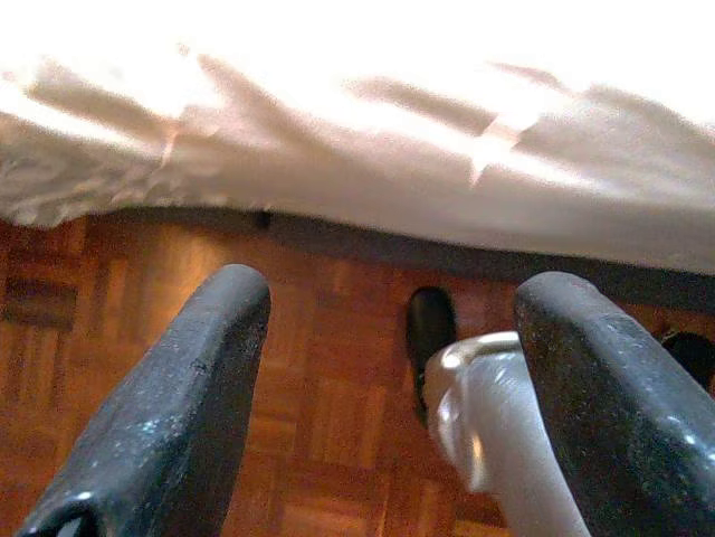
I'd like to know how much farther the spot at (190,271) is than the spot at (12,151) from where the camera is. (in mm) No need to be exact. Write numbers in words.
Three hundred eighty-eight millimetres

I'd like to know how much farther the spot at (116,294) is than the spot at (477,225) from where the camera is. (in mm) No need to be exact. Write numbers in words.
Four hundred six millimetres

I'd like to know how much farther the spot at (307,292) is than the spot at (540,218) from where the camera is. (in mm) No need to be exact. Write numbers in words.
Four hundred six millimetres

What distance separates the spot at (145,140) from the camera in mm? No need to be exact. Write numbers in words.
Two hundred seventy-eight millimetres

